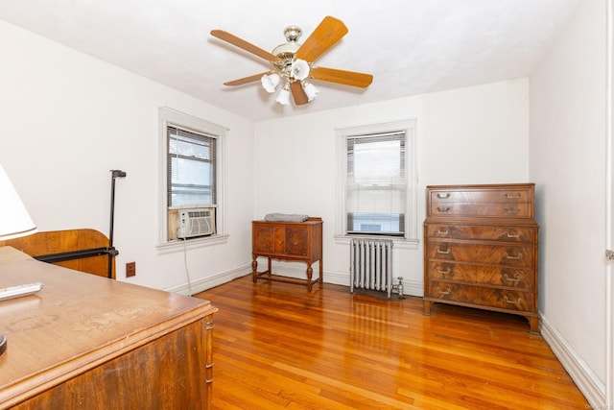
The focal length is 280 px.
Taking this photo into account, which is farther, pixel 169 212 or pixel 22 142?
pixel 169 212

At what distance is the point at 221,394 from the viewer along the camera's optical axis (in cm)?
166

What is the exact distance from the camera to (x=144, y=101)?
9.34ft

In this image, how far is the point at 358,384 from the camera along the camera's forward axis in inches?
68.7

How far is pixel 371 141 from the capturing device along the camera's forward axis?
362 cm

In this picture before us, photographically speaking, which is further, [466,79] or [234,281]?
[234,281]

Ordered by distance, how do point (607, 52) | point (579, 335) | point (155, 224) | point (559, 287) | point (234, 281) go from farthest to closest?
point (234, 281)
point (155, 224)
point (559, 287)
point (579, 335)
point (607, 52)

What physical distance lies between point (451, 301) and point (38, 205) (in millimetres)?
3517

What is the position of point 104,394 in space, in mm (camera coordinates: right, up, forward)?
(-478, -446, 668)

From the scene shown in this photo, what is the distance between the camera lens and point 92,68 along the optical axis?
8.01 feet

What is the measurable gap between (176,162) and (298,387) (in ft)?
8.59

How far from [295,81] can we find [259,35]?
503mm

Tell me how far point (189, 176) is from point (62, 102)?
135 cm

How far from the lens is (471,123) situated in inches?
121

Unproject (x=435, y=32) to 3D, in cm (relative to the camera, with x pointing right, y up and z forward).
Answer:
(94, 127, 208)

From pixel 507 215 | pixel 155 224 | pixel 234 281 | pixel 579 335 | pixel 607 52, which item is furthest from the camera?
pixel 234 281

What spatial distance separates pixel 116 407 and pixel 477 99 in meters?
3.64

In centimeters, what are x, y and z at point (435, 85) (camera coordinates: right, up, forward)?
(137, 127, 303)

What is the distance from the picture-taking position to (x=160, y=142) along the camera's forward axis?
117 inches

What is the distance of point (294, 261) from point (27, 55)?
3.19m

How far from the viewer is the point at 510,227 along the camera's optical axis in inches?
95.3

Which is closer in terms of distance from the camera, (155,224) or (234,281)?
(155,224)

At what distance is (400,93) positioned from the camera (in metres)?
3.25
